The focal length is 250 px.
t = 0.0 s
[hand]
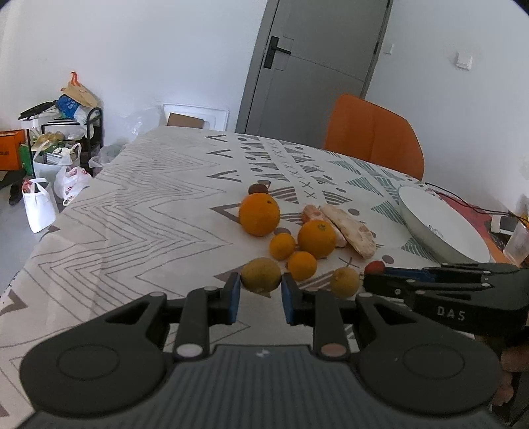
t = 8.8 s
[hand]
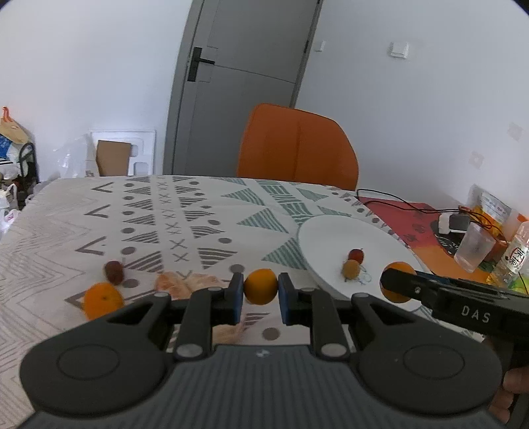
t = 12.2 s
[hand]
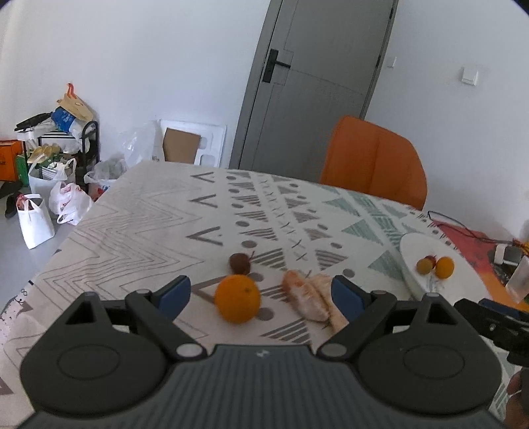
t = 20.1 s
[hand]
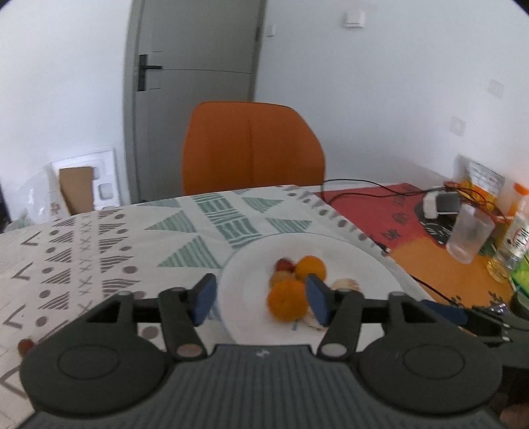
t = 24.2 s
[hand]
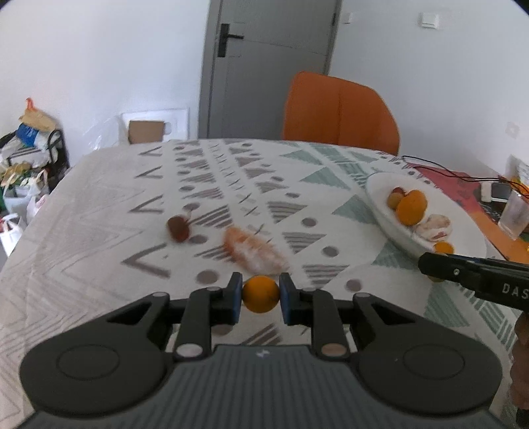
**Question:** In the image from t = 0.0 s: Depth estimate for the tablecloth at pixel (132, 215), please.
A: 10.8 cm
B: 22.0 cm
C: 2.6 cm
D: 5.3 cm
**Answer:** B

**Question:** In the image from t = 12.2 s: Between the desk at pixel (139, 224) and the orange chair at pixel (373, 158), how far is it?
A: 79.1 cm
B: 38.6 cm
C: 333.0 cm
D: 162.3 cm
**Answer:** A

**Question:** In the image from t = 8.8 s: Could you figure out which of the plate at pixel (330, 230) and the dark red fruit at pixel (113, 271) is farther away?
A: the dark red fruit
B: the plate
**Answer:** B

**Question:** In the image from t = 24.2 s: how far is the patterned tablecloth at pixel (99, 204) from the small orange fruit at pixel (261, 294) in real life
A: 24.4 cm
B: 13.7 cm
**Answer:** A

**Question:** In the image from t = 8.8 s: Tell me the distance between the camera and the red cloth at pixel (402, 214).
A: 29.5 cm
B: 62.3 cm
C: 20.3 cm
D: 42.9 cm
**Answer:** B

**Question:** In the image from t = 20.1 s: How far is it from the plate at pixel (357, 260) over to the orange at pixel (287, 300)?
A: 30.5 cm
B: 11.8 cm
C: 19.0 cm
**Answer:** B

